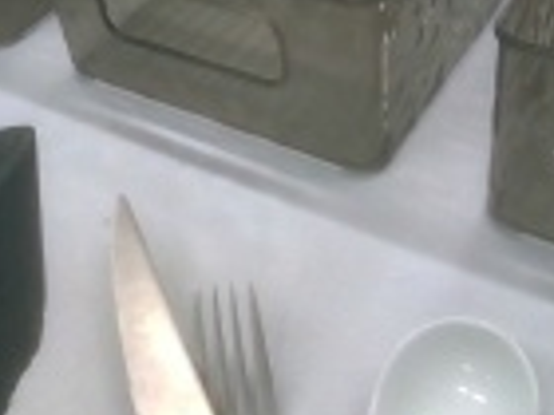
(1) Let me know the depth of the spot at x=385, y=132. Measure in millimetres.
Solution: about 303 millimetres
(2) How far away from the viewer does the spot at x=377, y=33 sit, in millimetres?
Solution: about 267 millimetres
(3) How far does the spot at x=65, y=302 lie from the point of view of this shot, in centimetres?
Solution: about 28.8 centimetres
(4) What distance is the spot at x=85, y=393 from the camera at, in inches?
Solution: about 10.4 inches
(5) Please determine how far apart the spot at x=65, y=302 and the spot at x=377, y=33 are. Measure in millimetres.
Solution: about 135 millimetres
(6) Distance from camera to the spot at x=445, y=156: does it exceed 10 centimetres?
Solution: yep
